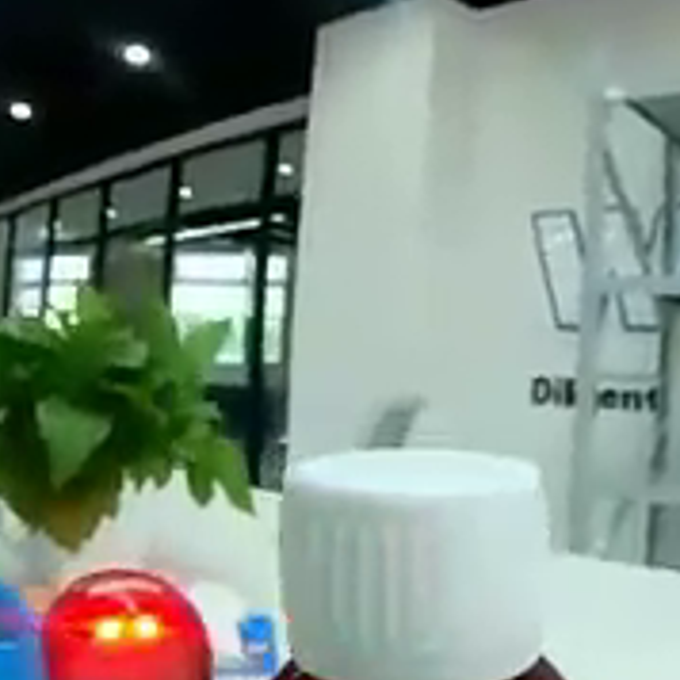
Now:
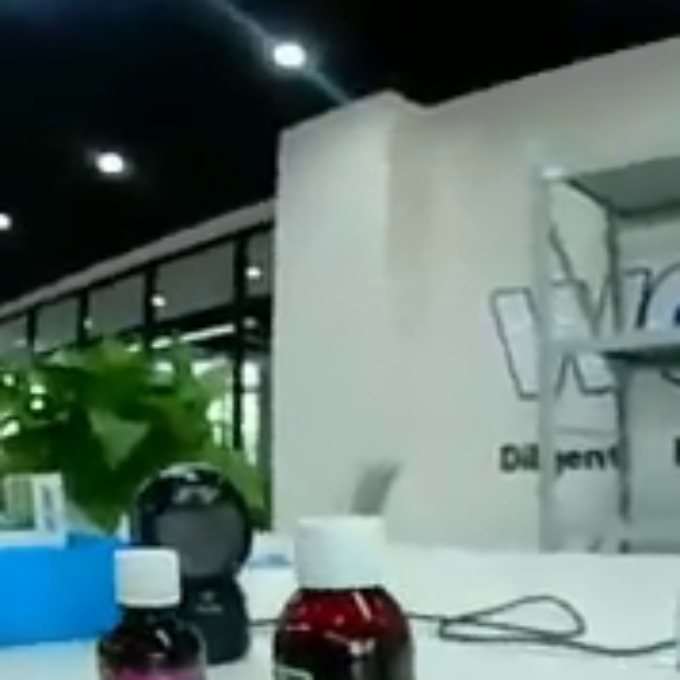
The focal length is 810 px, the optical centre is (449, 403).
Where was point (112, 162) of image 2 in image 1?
[139, 53]
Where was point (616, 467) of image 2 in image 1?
[654, 411]
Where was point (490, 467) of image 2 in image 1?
[521, 399]
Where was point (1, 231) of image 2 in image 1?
[23, 120]
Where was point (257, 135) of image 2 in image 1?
[295, 30]
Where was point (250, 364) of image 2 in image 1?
[276, 259]
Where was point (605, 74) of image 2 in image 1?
out of view
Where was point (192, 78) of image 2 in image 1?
out of view
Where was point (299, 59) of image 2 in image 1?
out of view
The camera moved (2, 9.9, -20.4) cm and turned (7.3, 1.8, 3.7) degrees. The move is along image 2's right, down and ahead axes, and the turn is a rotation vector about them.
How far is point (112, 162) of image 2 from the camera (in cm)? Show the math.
Same point in image 1: (139, 53)
Lens distortion: too large to triangulate
Estimated depth: about 435.0 cm
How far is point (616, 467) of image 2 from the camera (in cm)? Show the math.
Same point in image 1: (654, 411)
Lens distortion: small
Without the rotation = (654, 411) rotated by (-7.3, -1.8, -3.7) degrees = (632, 502)
Parallax in y = 502 - 467 = 35 px
Pixels from centre = 502 - 403 = 99 px
Depth = (focal length * move down - pixels from centre * move ahead) / parallax = (810 * 9.9 - 99 * (-20.4)) / 35 = (8019 - (-2019.6)) / 35 = 10038.6 / 35 = 286.8 cm
